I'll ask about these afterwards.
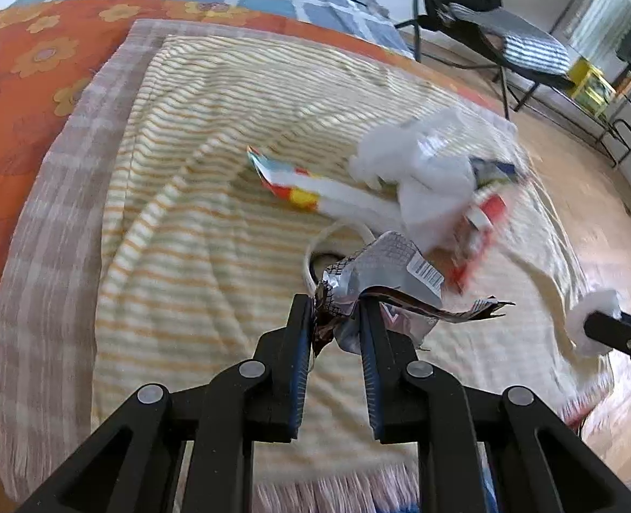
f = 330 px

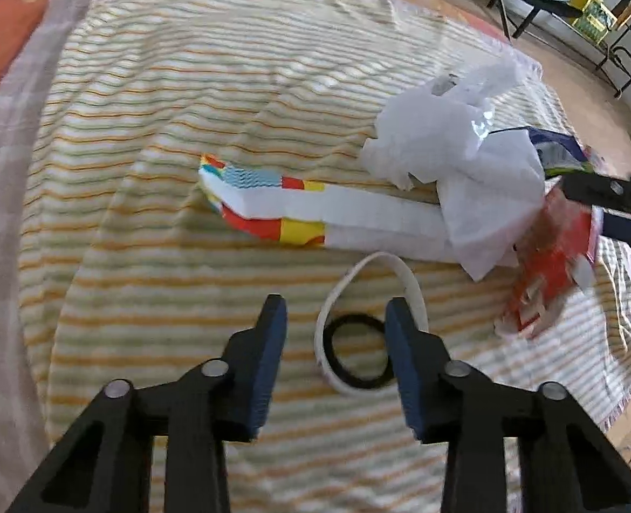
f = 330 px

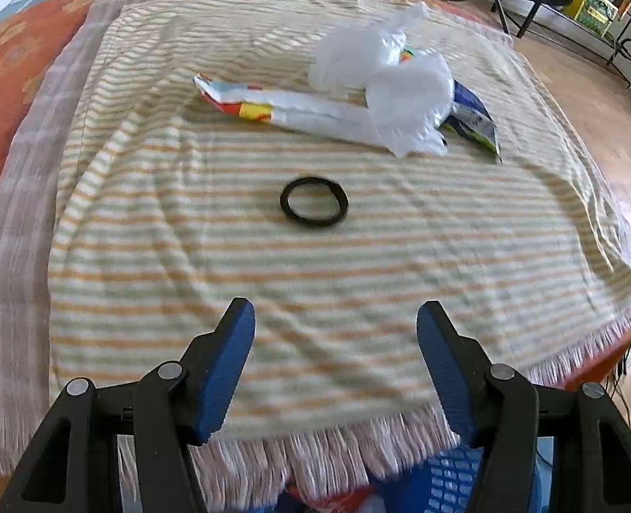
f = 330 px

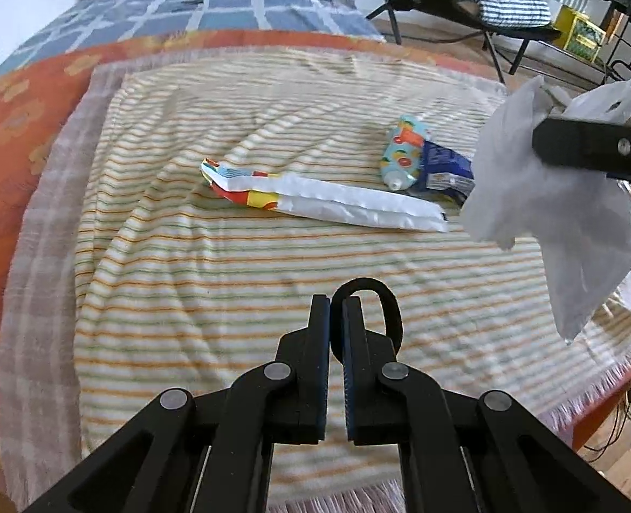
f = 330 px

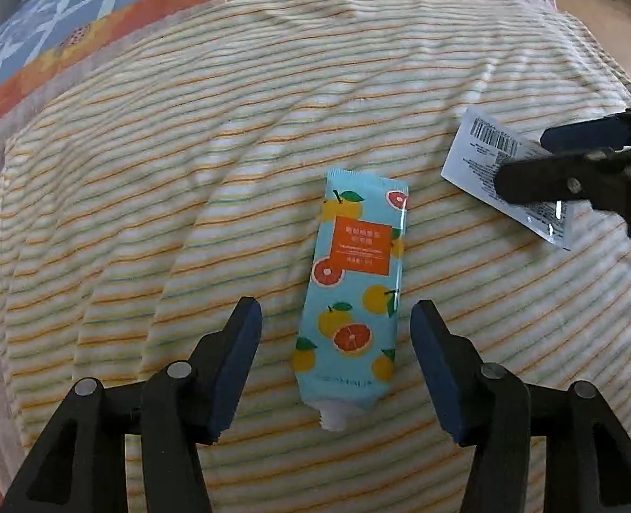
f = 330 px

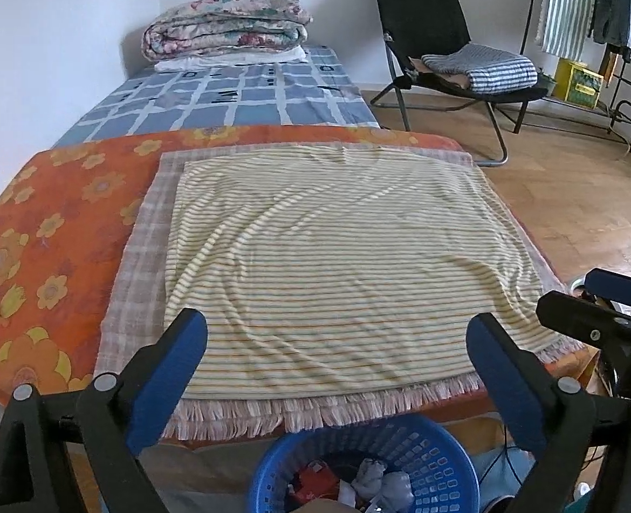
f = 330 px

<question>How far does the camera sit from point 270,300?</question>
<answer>38.6 cm</answer>
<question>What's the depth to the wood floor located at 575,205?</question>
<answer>109.9 cm</answer>
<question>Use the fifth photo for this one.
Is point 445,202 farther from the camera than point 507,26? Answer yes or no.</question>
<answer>no</answer>
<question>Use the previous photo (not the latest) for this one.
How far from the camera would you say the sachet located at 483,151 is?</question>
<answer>14.8 cm</answer>
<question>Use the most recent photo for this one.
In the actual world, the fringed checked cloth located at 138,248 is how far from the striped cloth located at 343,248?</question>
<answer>29.3 cm</answer>
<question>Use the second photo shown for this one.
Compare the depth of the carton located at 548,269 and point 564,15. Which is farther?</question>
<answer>point 564,15</answer>
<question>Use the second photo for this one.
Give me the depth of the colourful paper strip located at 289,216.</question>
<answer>15.2 cm</answer>
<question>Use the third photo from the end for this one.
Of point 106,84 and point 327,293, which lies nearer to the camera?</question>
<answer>point 327,293</answer>
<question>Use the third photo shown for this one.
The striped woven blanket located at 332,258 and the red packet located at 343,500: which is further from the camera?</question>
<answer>the striped woven blanket</answer>
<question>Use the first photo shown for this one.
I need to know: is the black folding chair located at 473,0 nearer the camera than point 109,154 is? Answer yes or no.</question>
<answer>no</answer>
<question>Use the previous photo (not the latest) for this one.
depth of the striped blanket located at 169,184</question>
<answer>14.8 cm</answer>
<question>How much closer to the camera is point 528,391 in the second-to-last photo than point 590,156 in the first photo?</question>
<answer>161.5 cm</answer>
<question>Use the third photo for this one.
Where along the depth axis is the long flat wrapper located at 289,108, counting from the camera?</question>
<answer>21.1 cm</answer>
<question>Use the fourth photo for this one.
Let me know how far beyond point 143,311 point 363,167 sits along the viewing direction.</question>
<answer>9.5 cm</answer>
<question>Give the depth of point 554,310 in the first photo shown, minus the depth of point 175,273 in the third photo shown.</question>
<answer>13.1 cm</answer>
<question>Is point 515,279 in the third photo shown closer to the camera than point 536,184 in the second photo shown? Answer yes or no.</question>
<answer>no</answer>
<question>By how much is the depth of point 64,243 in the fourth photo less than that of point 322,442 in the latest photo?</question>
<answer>20.6 cm</answer>
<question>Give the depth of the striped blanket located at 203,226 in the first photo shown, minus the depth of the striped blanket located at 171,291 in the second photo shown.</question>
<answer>8.0 cm</answer>
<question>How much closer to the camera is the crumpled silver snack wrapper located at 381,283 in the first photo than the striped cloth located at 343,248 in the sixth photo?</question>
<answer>32.9 cm</answer>
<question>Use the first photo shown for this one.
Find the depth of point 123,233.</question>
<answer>19.3 cm</answer>
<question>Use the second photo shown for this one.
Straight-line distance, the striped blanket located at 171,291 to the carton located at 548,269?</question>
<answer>18.4 cm</answer>
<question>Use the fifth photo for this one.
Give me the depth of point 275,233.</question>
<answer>13.8 cm</answer>
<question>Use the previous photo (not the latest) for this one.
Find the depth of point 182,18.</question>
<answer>19.1 cm</answer>
